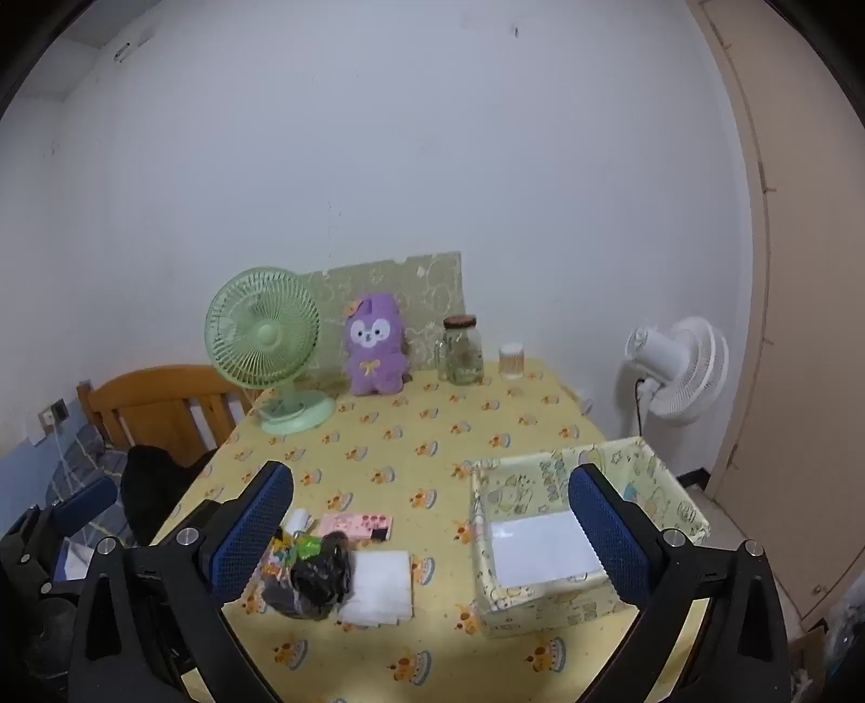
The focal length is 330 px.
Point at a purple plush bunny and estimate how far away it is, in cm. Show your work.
Pixel: (377, 364)
Edge pixels: (374, 293), (377, 392)
Size in the image = √((377 − 374)² + (392 − 293)²) = 99 px
Physical size ≈ 22.3 cm
Depth = focal length × physical size / size in the image = 330 × 22.3 / 99 = 74.3 cm
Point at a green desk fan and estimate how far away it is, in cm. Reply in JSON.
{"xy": [263, 318], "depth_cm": 49.5}
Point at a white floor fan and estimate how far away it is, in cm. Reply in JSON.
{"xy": [686, 362], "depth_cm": 62.5}
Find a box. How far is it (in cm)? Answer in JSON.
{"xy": [508, 486], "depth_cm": 32.3}
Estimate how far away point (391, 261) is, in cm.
73.3
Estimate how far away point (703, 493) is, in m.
1.01
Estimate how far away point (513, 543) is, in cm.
31.3
